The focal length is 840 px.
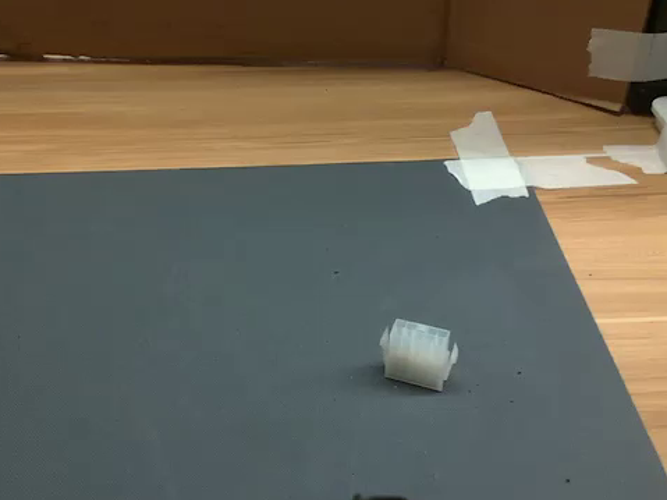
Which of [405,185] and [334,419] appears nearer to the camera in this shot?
[334,419]

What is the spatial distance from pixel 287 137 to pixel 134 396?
21.4 cm

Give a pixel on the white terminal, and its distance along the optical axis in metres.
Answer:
(419, 355), 0.337 metres

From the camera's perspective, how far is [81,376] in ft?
1.150

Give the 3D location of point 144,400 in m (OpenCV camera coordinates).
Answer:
(-0.076, 0.061, 0.341)

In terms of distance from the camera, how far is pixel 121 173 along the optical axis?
0.472m

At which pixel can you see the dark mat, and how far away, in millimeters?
(146, 353), 362 millimeters

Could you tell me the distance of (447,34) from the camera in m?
0.571

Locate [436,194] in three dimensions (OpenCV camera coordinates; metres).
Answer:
(0.056, -0.030, 0.458)

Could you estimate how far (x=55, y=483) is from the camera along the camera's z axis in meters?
0.309

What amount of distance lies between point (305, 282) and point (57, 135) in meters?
0.203

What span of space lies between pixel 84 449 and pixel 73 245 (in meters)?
0.130

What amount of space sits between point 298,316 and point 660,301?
0.165m

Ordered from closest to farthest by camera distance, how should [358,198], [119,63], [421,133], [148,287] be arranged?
1. [148,287]
2. [358,198]
3. [421,133]
4. [119,63]

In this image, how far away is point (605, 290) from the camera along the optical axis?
39.8 centimetres

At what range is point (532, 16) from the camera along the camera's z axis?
52.6 centimetres

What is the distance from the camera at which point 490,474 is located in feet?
1.031

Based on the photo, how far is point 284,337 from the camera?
370mm

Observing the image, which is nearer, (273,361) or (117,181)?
(273,361)
